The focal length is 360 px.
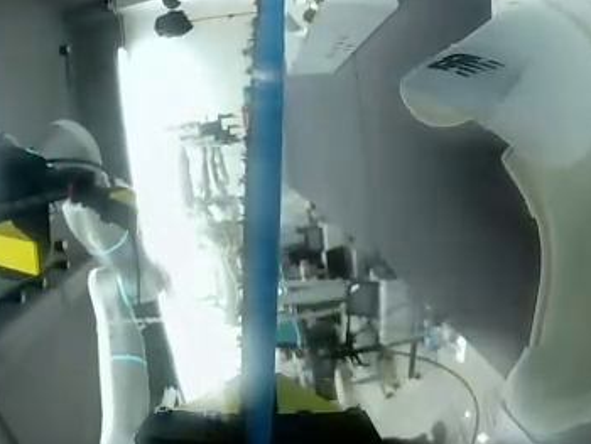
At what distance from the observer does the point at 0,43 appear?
206.3 cm

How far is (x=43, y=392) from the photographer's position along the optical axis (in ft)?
7.210

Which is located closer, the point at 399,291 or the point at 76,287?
the point at 399,291

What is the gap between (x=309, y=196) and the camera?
134.7 cm

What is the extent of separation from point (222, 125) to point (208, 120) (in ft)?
0.246

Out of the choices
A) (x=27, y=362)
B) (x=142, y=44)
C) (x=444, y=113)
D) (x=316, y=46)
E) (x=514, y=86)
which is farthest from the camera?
(x=142, y=44)

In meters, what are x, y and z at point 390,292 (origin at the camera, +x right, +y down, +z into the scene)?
(0.545, 0.394, 1.949)

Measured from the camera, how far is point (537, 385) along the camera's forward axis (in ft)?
0.397

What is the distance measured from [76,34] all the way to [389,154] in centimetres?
507.4

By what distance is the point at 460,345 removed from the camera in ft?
5.430

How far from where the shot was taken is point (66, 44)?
336.6 centimetres

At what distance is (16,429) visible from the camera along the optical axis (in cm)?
167.6

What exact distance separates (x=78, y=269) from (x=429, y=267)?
3507 millimetres

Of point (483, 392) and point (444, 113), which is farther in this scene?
point (483, 392)

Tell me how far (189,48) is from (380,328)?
4.128 metres

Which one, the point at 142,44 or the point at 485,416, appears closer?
the point at 485,416

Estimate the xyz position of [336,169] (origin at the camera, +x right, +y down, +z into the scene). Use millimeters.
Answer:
(103, -130, 878)

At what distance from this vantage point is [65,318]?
289.6 centimetres

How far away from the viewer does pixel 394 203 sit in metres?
0.546

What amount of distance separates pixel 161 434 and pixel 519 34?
15.7 cm

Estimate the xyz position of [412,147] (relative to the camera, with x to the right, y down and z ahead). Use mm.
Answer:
(157, -100, 451)

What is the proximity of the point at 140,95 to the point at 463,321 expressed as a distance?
15.682ft

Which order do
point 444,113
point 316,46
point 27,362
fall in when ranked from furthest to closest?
point 27,362, point 316,46, point 444,113
